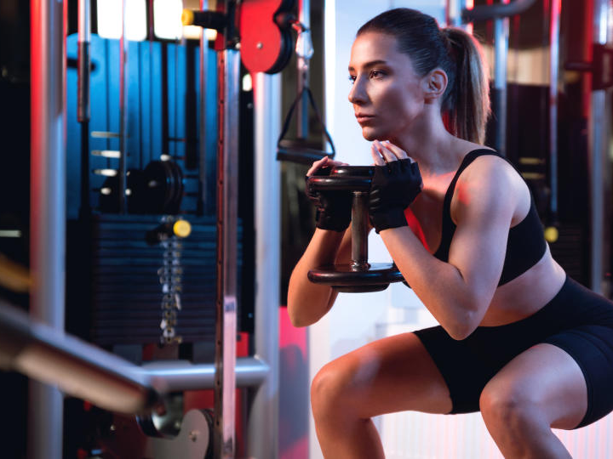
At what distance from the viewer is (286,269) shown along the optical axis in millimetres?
3312

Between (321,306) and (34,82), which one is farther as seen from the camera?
(34,82)

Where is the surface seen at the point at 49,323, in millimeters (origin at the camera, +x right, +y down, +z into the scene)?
(-824, 302, 2541)

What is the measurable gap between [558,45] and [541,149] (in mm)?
437

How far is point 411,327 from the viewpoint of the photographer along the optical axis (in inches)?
116

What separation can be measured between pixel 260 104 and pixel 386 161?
1.41 m

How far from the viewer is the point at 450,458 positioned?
9.17 ft

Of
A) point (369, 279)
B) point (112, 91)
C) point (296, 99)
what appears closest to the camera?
point (369, 279)

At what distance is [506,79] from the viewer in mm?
3197

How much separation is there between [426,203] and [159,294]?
1.20 meters

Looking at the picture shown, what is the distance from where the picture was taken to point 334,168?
5.37 feet

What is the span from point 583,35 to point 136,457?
8.54 ft

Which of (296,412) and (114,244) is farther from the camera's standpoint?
(296,412)

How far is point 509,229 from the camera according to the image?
1.69 metres

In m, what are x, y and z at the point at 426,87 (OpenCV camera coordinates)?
(0.27, -0.32, 1.77)

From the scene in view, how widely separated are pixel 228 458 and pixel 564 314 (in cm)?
98

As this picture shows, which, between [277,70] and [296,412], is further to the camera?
[296,412]

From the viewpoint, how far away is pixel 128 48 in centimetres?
287

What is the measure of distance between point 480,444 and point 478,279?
1.38 metres

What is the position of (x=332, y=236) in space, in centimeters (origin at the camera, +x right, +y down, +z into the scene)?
(6, 2, 183)

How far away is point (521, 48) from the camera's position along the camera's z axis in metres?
3.51

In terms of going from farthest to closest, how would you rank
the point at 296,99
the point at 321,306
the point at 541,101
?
the point at 541,101 → the point at 296,99 → the point at 321,306

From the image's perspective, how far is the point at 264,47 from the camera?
2215mm
